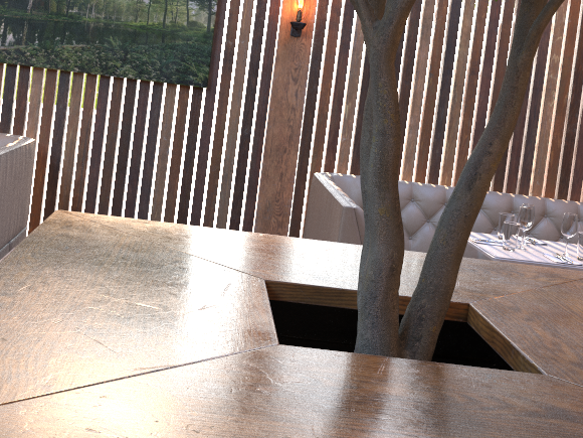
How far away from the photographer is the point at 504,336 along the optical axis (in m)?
2.03

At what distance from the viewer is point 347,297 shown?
2.27 meters

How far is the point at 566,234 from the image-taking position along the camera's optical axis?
5.25m

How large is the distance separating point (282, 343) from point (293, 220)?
3.86m

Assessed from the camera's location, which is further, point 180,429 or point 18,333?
point 18,333

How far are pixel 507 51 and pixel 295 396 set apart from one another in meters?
5.45

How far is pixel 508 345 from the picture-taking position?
2001 millimetres

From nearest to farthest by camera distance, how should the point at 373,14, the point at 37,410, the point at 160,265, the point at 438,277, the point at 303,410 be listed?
the point at 37,410, the point at 303,410, the point at 373,14, the point at 438,277, the point at 160,265

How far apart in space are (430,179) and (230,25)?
1841 mm

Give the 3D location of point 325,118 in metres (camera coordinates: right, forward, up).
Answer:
(0.25, 6.45, 0.73)

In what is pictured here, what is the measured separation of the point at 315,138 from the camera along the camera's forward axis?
6.46 metres

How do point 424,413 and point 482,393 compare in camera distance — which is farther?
point 482,393

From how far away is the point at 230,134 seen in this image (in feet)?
21.0

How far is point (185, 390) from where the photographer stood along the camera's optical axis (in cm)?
143

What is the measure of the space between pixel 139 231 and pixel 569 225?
330 centimetres

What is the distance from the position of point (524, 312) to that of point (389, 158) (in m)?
0.67

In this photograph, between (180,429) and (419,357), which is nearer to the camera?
(180,429)

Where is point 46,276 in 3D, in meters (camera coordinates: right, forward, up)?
(-0.54, 1.98, -0.13)

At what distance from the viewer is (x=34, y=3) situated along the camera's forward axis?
19.9ft

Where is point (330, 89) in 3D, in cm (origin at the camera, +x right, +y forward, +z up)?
(28, 641, 94)

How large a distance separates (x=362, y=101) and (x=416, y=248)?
43.7 inches

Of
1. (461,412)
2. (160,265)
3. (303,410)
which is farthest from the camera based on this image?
(160,265)

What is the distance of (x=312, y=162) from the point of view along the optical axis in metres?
6.49
